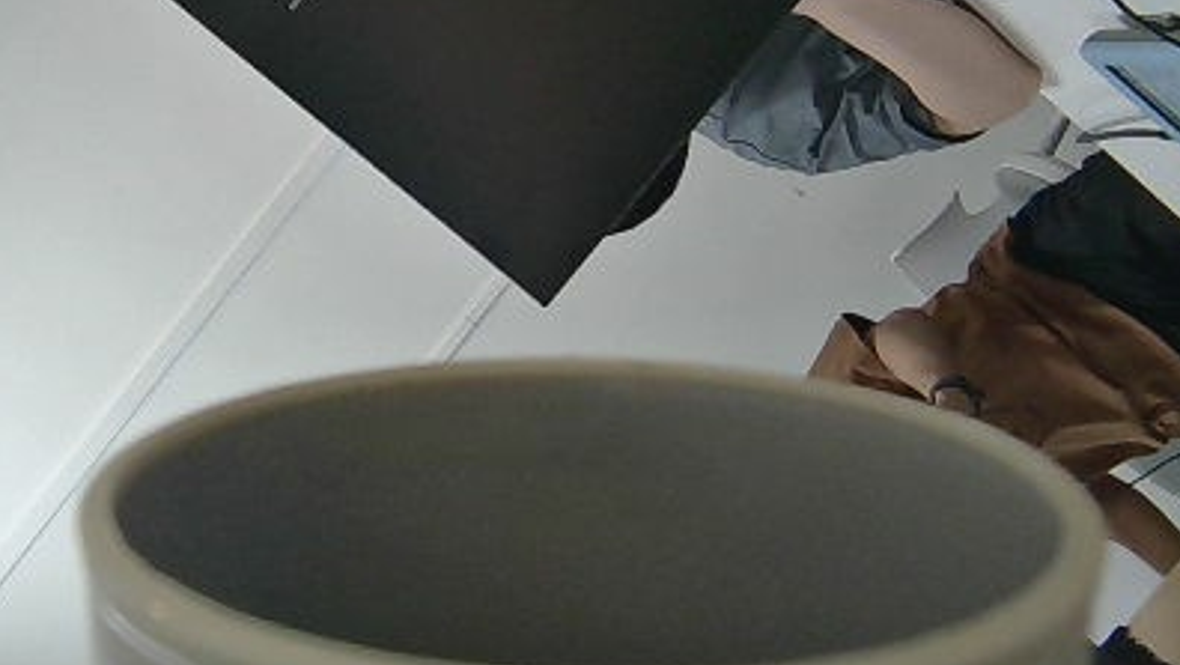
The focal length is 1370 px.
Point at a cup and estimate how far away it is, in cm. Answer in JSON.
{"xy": [505, 636], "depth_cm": 15.5}
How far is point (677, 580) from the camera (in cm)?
15.1
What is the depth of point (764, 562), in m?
0.15
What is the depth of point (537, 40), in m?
0.82
